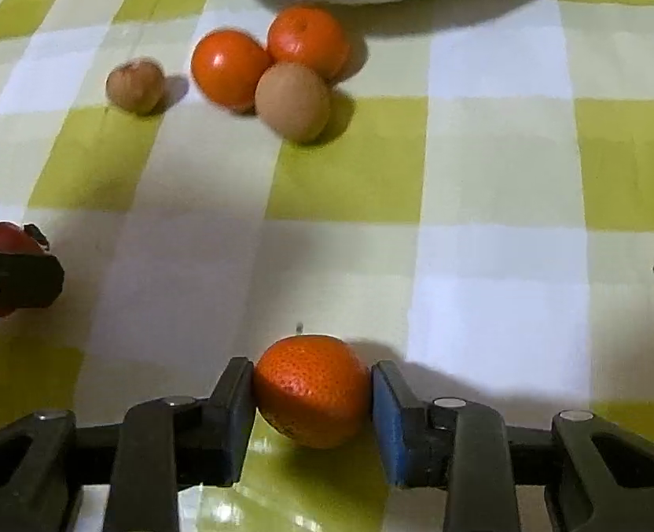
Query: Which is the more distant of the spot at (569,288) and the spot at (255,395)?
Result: the spot at (569,288)
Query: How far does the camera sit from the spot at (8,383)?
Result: 19.4 centimetres
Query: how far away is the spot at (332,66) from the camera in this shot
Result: 21.7 centimetres
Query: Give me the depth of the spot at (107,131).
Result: 24.0 centimetres
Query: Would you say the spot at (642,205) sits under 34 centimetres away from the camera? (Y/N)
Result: Y
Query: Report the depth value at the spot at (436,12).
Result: 23.2 centimetres
